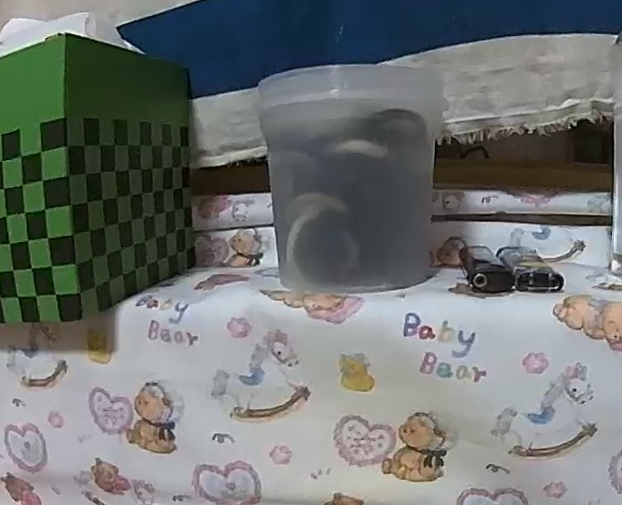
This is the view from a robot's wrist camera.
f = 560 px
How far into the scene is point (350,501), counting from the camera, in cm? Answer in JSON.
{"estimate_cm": 24.8}
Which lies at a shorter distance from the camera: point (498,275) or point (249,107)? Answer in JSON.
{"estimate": "point (498,275)"}
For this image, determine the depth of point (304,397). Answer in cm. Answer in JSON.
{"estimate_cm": 24.9}
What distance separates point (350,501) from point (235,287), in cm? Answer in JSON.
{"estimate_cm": 11.7}
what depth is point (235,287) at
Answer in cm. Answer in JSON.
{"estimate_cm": 26.5}
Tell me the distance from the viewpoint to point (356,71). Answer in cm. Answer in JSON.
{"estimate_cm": 23.8}
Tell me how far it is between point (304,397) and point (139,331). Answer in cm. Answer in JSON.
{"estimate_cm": 8.7}
